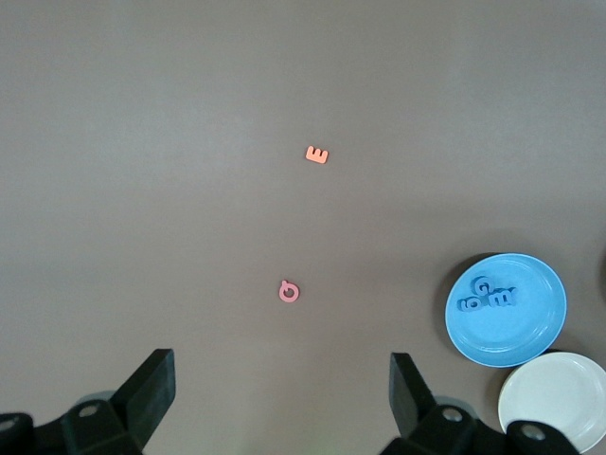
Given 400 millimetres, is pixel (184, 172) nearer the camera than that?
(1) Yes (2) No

(2)

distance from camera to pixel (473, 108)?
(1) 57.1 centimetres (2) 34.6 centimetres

(1)

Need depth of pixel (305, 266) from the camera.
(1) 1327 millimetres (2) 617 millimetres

(2)

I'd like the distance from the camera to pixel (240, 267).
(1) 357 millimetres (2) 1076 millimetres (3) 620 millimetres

(3)

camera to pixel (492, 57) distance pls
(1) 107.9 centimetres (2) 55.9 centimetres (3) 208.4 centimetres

(2)

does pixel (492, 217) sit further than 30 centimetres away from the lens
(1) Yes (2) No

(1)

